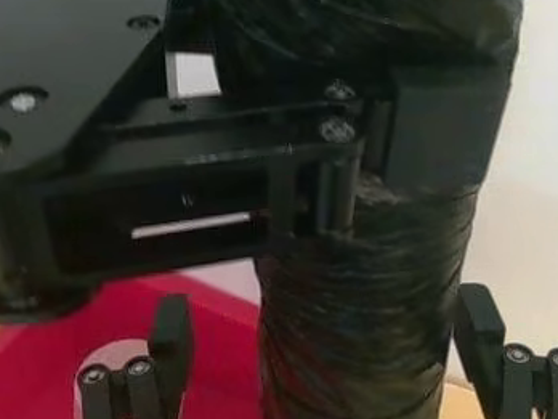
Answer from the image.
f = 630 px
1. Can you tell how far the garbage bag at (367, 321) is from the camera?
12.5 cm.
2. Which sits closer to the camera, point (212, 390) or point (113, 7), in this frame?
Point (113, 7).
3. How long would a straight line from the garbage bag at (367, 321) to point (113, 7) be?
7.6 cm.
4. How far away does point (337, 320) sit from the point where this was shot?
12.6 cm.
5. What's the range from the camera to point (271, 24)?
8.8 cm.
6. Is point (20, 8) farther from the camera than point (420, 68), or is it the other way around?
Point (20, 8).
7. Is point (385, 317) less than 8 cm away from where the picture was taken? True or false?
False.
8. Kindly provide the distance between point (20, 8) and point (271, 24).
5.0 cm.
